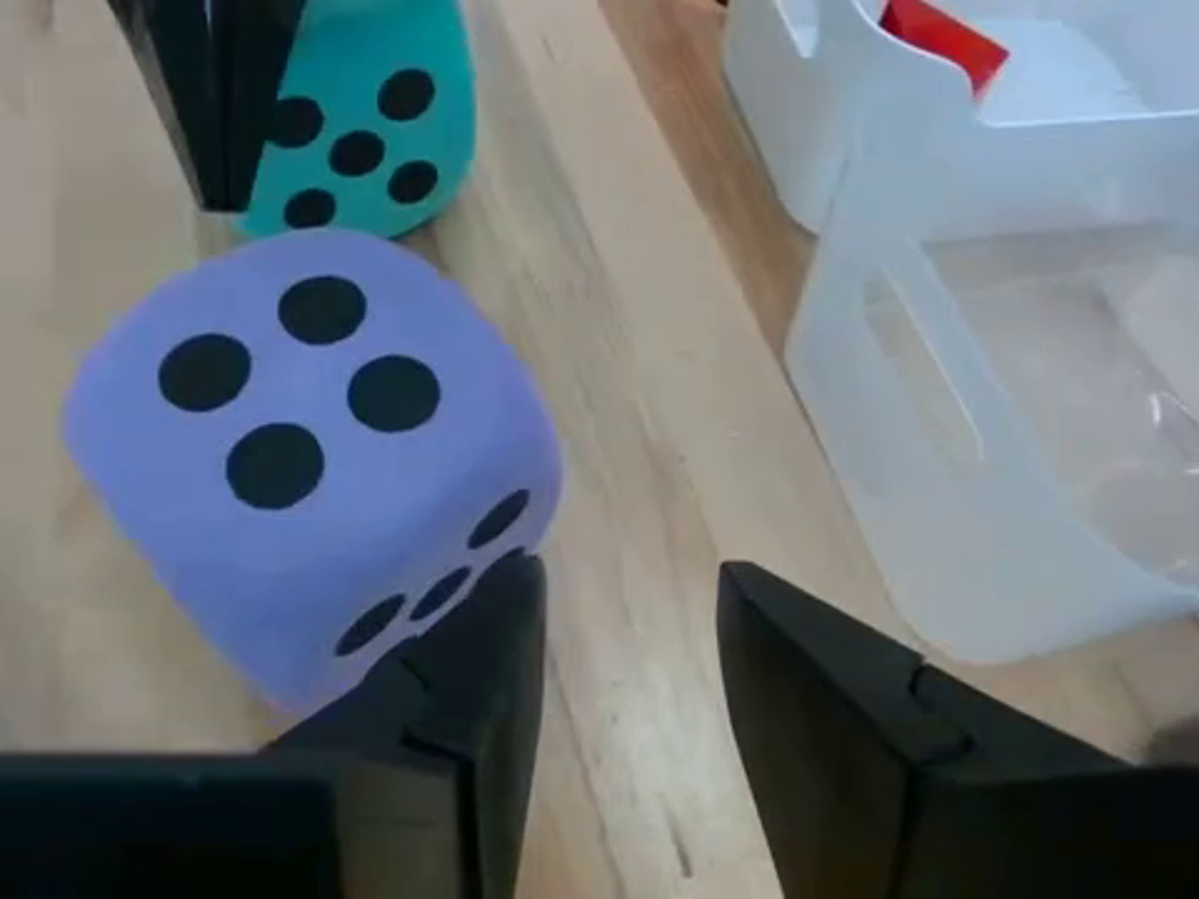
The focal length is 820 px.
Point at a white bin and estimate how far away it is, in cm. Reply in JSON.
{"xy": [1070, 350], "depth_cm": 28.0}
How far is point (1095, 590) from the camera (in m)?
0.159
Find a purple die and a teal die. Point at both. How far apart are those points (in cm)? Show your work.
Purple die: at (310, 428), depth ≈ 15.0 cm
Teal die: at (370, 126), depth ≈ 23.2 cm
Offset across the image ≈ 8.9 cm
Depth offset = 23.2 - 15.0 = 8.2 cm
Total distance = √(offset across the image² + depth offset²) = √(8.9² + 8.2²) = 12.1 cm
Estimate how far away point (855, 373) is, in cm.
22.3
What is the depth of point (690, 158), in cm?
30.9
